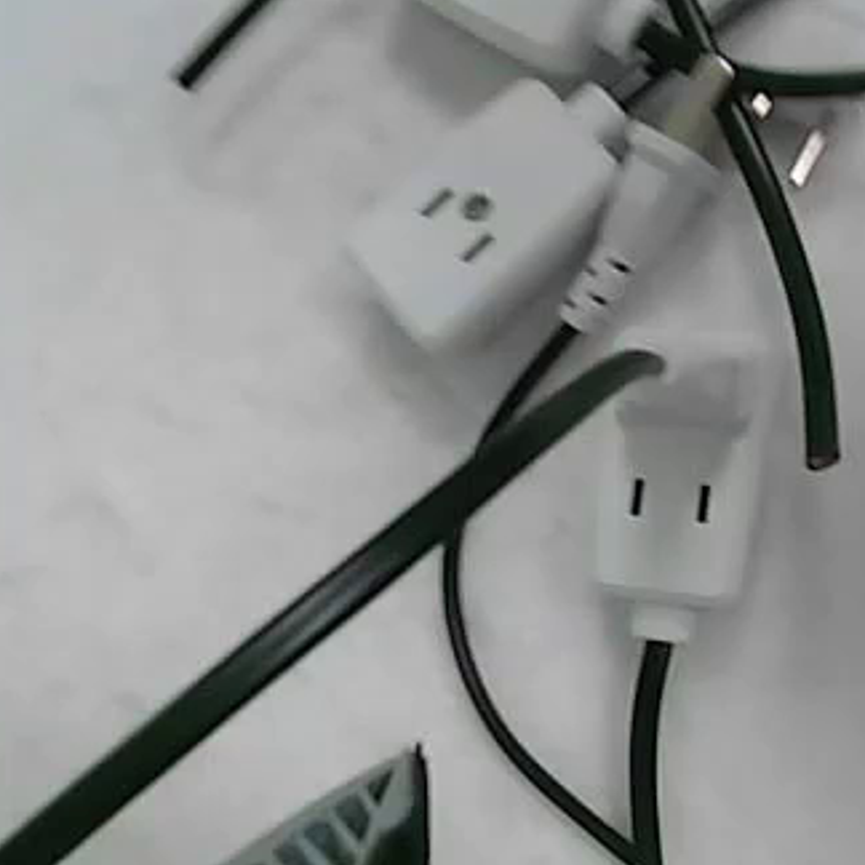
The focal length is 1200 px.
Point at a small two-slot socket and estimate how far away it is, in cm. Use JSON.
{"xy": [682, 479], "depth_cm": 23.0}
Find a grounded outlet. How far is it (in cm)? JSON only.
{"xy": [484, 212], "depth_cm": 22.6}
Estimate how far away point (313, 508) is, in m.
0.25
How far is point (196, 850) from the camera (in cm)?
25.6
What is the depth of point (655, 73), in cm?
23.2
